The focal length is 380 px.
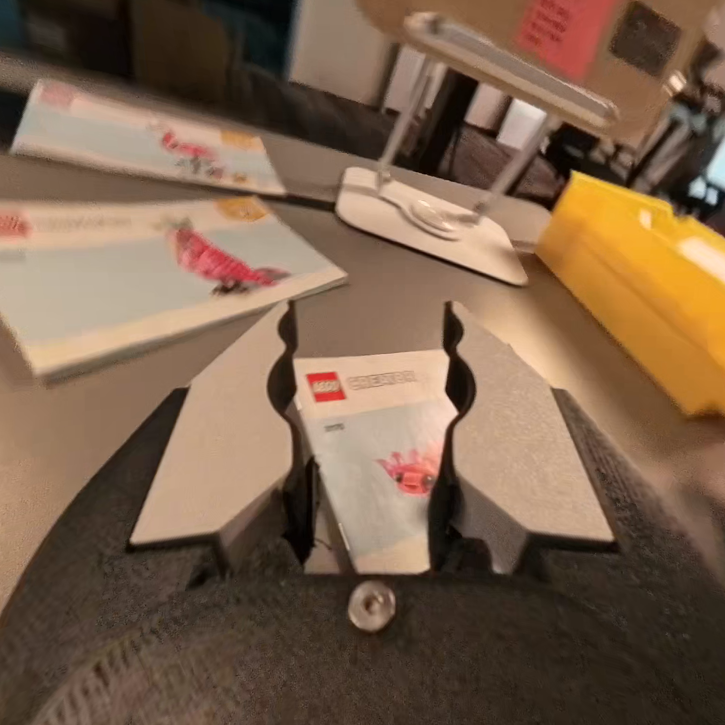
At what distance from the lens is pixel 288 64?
3.23 metres

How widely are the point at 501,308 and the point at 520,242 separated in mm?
200

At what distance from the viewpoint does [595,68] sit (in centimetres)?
33.7

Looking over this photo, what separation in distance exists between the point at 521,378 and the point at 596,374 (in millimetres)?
299

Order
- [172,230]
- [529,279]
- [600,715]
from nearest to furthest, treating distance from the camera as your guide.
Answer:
[600,715]
[172,230]
[529,279]

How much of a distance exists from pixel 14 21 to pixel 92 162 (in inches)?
124.37

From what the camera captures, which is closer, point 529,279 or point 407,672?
point 407,672

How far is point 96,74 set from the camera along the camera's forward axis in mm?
2121

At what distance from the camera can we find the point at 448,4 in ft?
0.95

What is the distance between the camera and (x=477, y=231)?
1.556 ft

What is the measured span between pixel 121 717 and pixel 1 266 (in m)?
0.24

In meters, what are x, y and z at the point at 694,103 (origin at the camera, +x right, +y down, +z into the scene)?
(1.716, -1.343, 1.851)

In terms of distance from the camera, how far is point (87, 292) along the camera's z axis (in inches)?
8.32

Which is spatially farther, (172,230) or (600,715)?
(172,230)

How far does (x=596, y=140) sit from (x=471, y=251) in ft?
9.61

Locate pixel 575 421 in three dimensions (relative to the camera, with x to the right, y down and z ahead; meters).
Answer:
(0.047, 0.013, 0.083)

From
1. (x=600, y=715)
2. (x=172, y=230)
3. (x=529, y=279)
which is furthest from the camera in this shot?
(x=529, y=279)

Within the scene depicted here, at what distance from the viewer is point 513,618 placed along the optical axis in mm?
50

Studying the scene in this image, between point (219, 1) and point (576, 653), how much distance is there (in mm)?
4766

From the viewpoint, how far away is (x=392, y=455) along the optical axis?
0.21 m

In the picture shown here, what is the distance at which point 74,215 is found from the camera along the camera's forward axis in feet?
0.81

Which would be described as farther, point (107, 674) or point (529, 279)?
point (529, 279)

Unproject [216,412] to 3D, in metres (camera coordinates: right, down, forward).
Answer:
(-0.032, 0.011, 0.087)
